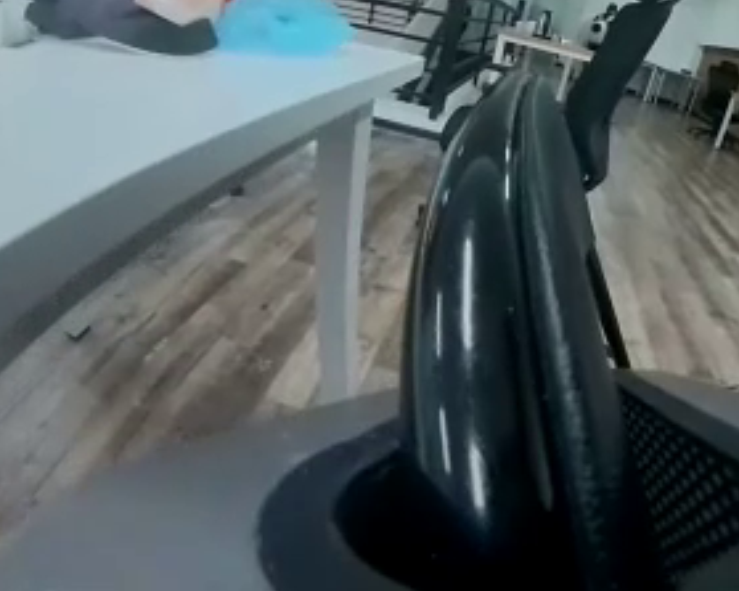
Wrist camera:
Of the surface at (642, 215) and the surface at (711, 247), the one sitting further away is the surface at (642, 215).
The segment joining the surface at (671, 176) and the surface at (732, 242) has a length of 1.00 metres.
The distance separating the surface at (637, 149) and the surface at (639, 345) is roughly 2.61 metres.
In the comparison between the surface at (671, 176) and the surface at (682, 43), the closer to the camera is the surface at (671, 176).
